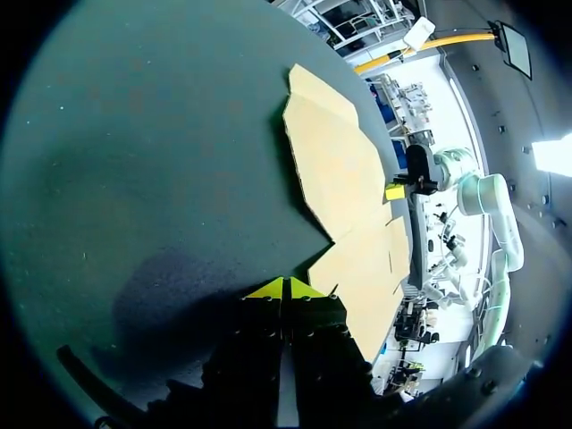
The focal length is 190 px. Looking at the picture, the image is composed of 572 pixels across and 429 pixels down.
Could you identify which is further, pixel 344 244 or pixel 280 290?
pixel 344 244

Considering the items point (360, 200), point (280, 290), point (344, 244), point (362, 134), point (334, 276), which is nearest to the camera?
point (280, 290)

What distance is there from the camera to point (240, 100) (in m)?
0.105

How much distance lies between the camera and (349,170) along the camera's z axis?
0.658 feet

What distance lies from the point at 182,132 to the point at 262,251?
7.4cm

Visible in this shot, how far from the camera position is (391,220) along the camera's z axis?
32.4cm

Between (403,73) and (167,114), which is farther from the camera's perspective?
(403,73)

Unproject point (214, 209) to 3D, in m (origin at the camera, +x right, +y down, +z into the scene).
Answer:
(-0.034, 0.000, 0.084)

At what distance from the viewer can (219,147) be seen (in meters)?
0.090

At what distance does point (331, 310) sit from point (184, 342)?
66 mm

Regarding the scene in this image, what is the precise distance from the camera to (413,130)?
11.334 feet

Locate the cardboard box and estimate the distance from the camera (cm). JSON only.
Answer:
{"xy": [345, 178], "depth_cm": 18.9}

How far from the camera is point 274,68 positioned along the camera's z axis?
5.52 inches

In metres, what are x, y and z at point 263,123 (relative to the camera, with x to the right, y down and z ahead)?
(-0.016, -0.058, 0.117)

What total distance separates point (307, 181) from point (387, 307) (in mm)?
276

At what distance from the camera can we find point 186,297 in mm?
65

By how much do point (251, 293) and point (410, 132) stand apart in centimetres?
457.5

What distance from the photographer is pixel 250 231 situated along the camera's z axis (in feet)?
0.319
